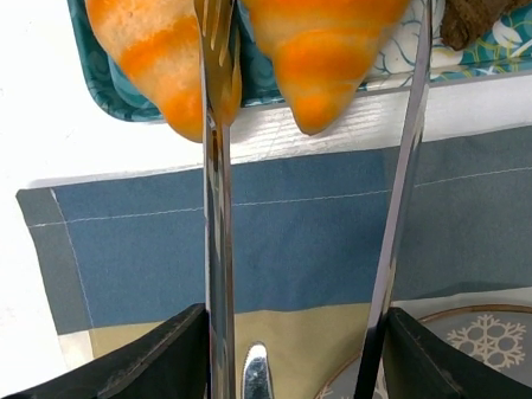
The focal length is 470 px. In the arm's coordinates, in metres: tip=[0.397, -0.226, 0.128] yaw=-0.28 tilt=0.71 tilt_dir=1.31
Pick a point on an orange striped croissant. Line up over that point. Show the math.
Orange striped croissant: at (320, 30)
Spot straight below the gripper: (310, 259)
Error right in the image ≈ 0.006 m
Error up in the image ≈ 0.103 m
Image right, in the arm's axes = (cos(yaw), sin(yaw)) = (cos(-0.28), sin(-0.28)) = (0.961, -0.276)
Image up, in the arm's axes = (-sin(yaw), cos(yaw)) = (0.276, 0.961)
Move = error right × image right + error up × image up = 0.006 × (0.961, -0.276) + 0.103 × (0.276, 0.961) = (0.034, 0.097) m
New position = tip + move = (0.397, -0.226) + (0.034, 0.097) = (0.431, -0.129) m
Distance to move = √(0.034² + 0.097²) = 0.103 m
Lined up before the move (within 0.02 m)? 0.103 ≥ 0.02, so no
